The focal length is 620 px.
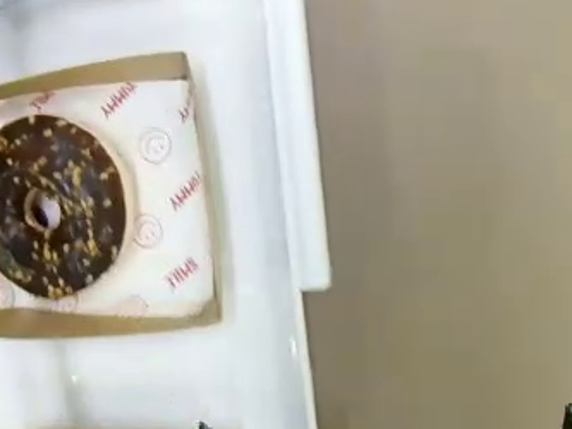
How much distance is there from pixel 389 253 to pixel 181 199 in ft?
0.363

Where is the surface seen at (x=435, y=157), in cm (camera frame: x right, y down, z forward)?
(7.5, -2.9, 30.7)

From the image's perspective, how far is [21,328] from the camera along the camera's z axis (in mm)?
320

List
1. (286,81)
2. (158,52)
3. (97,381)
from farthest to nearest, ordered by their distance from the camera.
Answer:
1. (97,381)
2. (158,52)
3. (286,81)

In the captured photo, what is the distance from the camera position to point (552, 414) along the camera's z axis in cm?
31.6

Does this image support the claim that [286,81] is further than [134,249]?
No

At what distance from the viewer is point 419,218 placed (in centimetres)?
31.2

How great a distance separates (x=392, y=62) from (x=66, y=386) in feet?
0.851

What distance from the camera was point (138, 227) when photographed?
327 mm

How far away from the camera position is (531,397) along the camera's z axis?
316mm

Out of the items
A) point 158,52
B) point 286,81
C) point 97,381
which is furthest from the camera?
point 97,381

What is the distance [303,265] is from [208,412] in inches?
4.21

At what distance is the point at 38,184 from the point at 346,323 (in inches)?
6.86

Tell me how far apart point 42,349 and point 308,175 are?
0.191 metres

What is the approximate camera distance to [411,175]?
310 mm

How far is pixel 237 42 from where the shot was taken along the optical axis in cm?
30.5

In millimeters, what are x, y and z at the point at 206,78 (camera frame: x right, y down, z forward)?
(-41, -69, 311)

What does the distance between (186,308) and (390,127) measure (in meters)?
0.142

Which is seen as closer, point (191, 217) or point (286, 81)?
point (286, 81)

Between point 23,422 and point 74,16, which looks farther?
point 23,422

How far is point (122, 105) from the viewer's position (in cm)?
31.8

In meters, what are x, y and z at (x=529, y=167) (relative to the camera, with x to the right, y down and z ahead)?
(0.124, -0.025, 0.302)

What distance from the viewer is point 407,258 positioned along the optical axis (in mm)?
315
